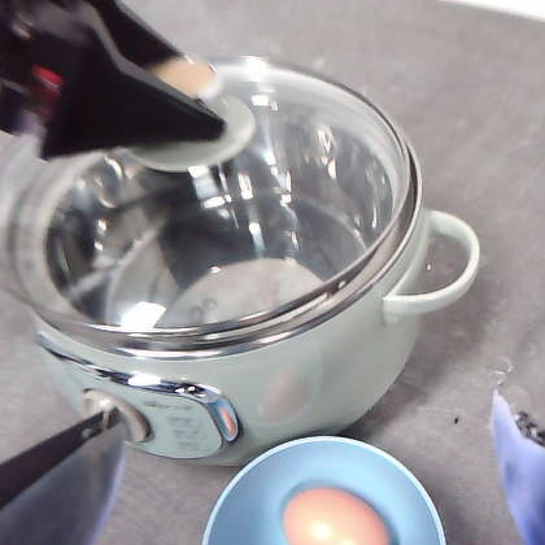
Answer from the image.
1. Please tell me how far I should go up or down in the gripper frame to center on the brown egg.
down by 15.0 cm
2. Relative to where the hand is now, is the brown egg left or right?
right
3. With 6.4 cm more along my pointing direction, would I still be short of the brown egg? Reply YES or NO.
YES
